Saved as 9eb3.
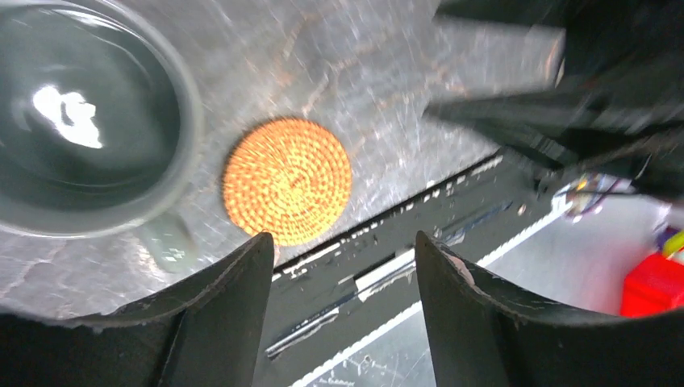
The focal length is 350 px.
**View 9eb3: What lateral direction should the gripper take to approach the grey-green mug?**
Left

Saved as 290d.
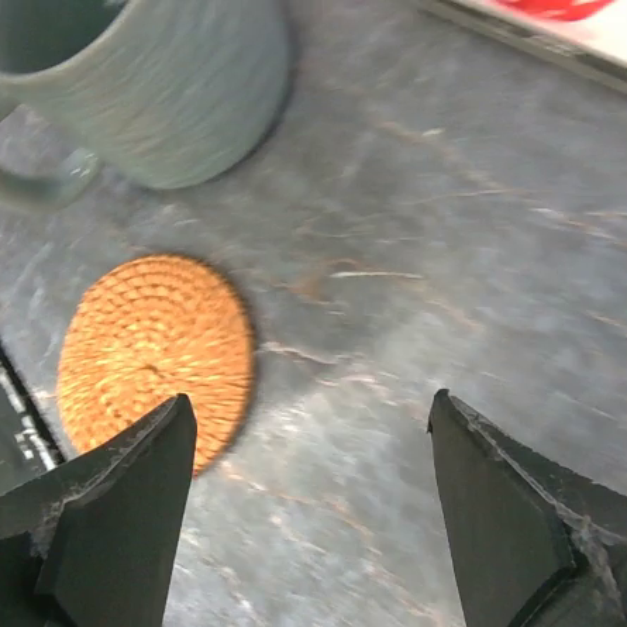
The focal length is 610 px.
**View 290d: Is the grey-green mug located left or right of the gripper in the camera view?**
Left

